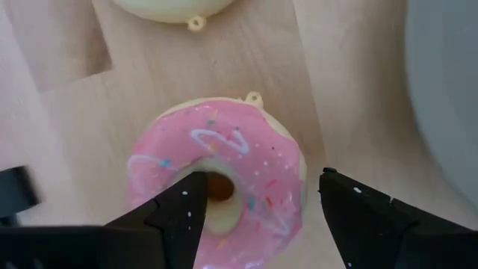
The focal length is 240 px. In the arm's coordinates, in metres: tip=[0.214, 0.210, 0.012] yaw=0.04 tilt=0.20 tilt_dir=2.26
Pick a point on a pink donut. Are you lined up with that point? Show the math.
Pink donut: at (216, 190)
Going straight down, the gripper lands at: (264, 176)
Error right in the image ≈ -0.020 m
Error up in the image ≈ -0.004 m
Image right, in the arm's axes = (cos(yaw), sin(yaw)) = (cos(0.04), sin(0.04)) = (0.999, 0.040)
Image up, in the arm's axes = (-sin(yaw), cos(yaw)) = (-0.040, 0.999)
Move = error right · image right + error up · image up = -0.020 · (0.999, 0.040) + (-0.004) · (-0.040, 0.999) = (-0.020, -0.005) m
Target = tip + move = (0.214, 0.210) + (-0.020, -0.005) = (0.194, 0.205) m
Length of the move = √((-0.020)² + (-0.005)²) = 0.021 m
Lined up (within 0.02 m)? 0.021 ≥ 0.02, so no
